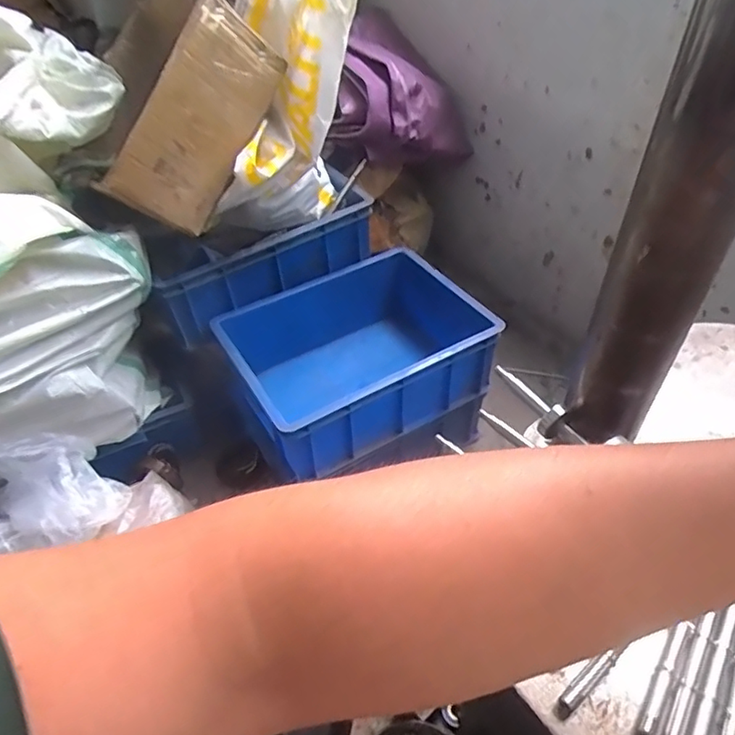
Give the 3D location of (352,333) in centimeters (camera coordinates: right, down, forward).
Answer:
(-2.8, -6.4, 109.5)

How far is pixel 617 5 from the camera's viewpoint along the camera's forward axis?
35.53 inches

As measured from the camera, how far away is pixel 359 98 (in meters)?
1.017

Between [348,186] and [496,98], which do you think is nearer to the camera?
[348,186]

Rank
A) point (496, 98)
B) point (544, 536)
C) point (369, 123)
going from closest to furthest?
point (544, 536) < point (369, 123) < point (496, 98)

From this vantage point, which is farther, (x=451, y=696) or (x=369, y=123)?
(x=369, y=123)

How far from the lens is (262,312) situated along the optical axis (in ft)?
3.271

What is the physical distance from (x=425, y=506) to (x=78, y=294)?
753 millimetres

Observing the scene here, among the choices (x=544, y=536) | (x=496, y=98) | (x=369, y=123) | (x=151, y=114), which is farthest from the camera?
(x=496, y=98)

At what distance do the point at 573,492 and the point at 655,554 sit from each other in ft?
0.116

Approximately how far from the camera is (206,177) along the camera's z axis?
2.655 ft

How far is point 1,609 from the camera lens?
0.183m

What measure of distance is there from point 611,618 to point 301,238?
82.4 cm

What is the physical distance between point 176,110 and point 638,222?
624mm

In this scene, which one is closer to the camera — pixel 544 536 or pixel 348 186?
pixel 544 536

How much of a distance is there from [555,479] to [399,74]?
0.959 meters

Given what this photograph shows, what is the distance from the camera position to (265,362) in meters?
1.047

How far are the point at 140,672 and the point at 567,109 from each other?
3.643 ft

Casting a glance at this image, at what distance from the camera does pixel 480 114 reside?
120.9cm

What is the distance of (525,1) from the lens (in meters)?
1.056

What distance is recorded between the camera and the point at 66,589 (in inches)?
7.53

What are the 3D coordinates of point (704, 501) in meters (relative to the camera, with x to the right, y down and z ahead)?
(0.123, 0.049, 0.209)

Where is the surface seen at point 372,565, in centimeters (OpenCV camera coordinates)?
(0.2, 6.6, 19.2)
